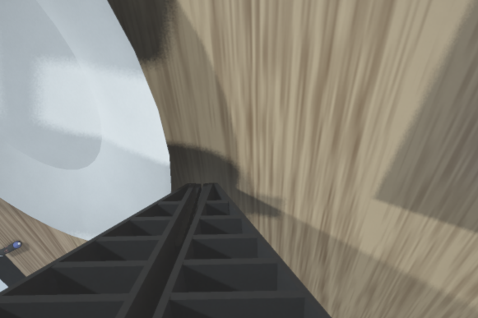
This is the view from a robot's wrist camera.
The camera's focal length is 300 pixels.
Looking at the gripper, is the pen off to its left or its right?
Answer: left
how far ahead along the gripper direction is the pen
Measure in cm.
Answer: 13.8 centimetres
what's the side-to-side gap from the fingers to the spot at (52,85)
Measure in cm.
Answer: left: 6.1 centimetres
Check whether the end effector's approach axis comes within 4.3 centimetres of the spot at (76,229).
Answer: no
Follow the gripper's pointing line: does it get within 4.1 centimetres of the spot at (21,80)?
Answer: no
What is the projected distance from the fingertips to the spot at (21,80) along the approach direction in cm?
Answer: 2.8 centimetres
